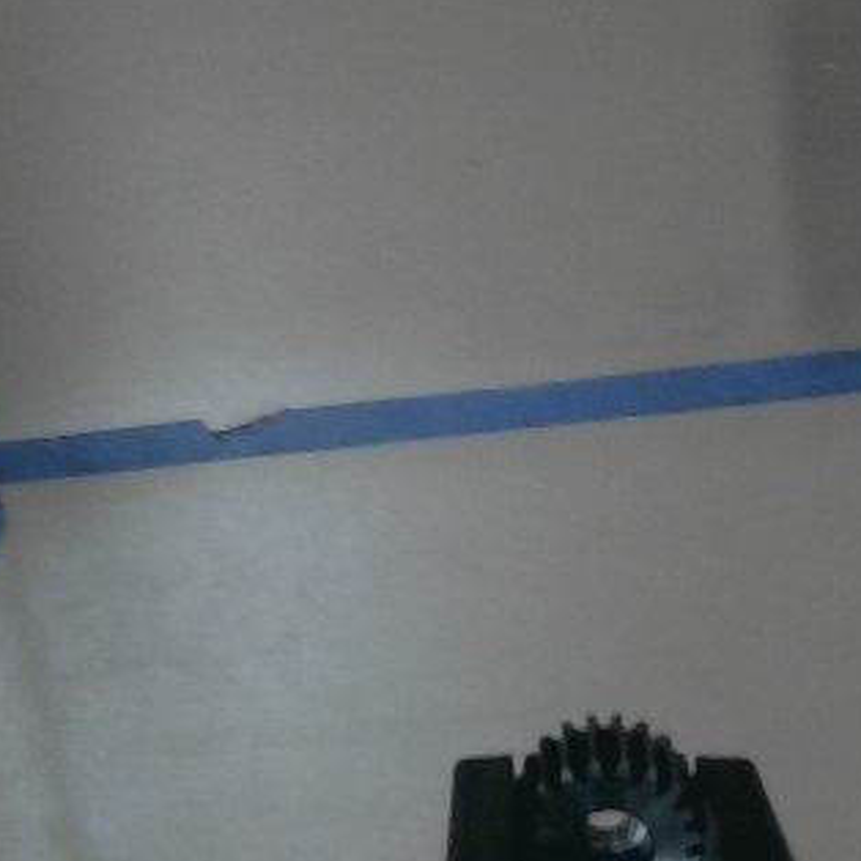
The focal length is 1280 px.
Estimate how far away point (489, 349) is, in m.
0.281
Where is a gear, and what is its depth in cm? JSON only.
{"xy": [604, 791], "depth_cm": 14.2}
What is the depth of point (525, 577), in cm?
29.2
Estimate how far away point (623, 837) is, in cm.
14.2
